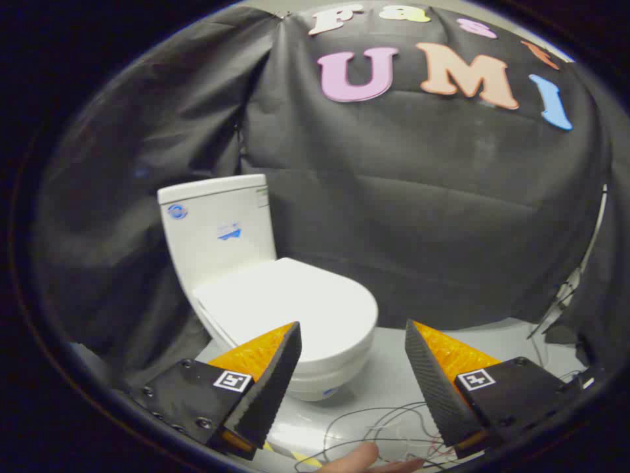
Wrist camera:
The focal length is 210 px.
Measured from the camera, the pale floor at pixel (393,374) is 54.3 cm away.
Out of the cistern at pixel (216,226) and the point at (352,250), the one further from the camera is the point at (352,250).
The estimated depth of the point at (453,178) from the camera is 51.5 cm.
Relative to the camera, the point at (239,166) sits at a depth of 82.2 cm.
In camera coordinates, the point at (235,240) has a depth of 60.5 cm.
